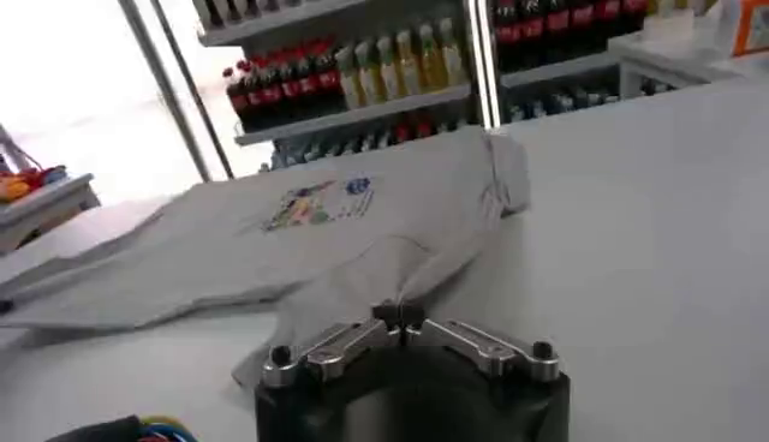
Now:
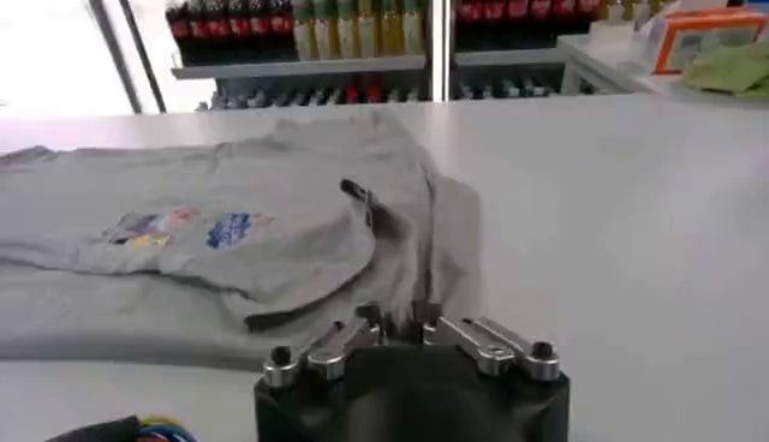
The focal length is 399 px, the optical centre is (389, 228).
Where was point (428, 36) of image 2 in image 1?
[470, 65]
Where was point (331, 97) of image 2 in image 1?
[381, 139]
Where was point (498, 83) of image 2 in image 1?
[547, 97]
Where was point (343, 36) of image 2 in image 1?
[387, 80]
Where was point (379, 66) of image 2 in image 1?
[425, 102]
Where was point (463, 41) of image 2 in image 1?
[505, 63]
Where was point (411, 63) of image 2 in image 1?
[456, 93]
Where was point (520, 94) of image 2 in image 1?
[574, 104]
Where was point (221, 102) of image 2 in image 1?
[281, 160]
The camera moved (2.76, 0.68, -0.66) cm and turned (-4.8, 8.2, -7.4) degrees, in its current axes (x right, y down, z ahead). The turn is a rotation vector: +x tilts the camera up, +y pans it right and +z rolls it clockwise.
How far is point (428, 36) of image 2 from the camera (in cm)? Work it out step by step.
Match in image 1: (470, 65)
Lens distortion: small
Corrected for the turn = (470, 65) rotated by (4.8, -8.2, 7.4) degrees = (437, 37)
Shift in x = 437 − 428 = 9 px, too small to triangulate
Depth by eye ≈ 120.9 cm
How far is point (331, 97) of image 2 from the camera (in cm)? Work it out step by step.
Match in image 1: (381, 139)
Lens distortion: small
Corrected for the turn = (381, 139) rotated by (4.8, -8.2, 7.4) degrees = (337, 98)
Shift in x = 337 − 331 = 6 px, too small to triangulate
Depth by eye ≈ 146.7 cm
